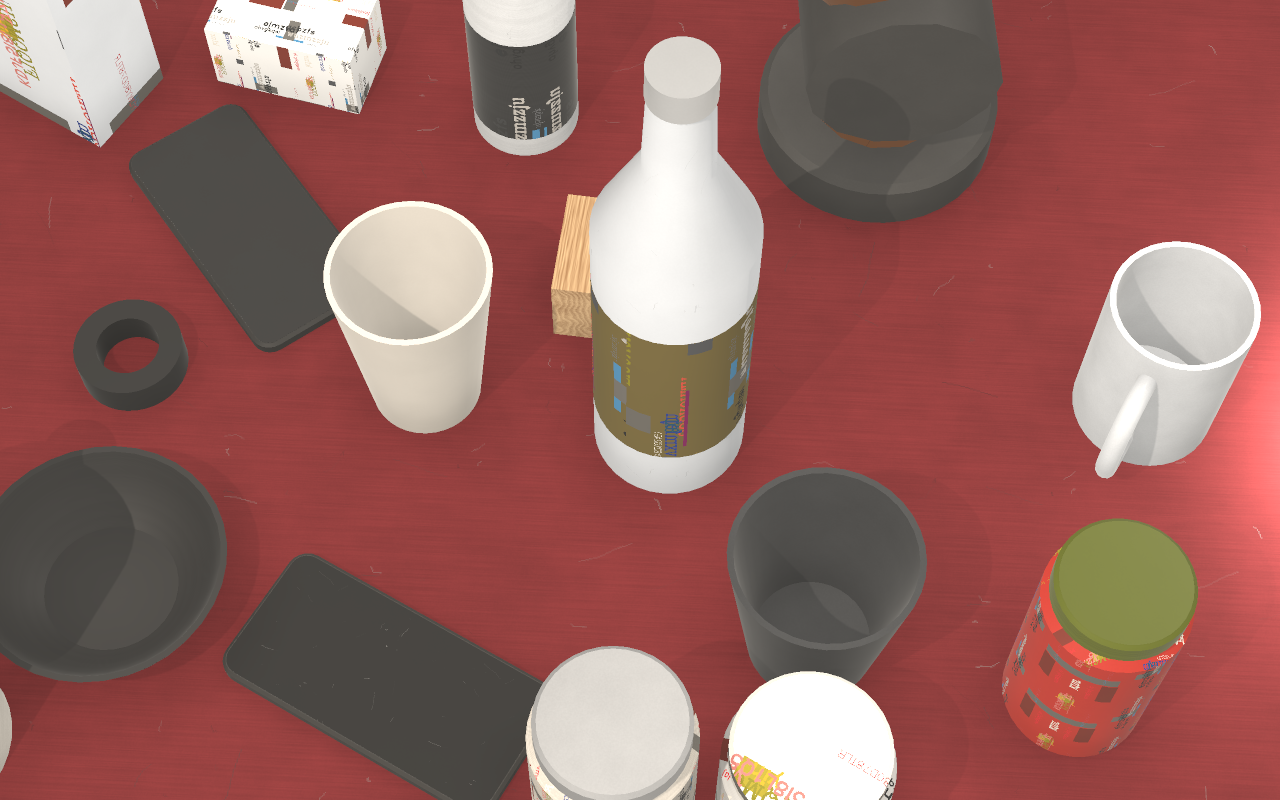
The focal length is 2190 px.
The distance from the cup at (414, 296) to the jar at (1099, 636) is 389mm.
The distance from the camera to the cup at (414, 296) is 1102mm.
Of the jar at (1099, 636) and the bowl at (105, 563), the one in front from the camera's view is the jar.
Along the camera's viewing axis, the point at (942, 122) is 1108mm out.
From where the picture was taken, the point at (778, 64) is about 1179mm away.
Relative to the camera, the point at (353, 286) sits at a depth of 1063mm.
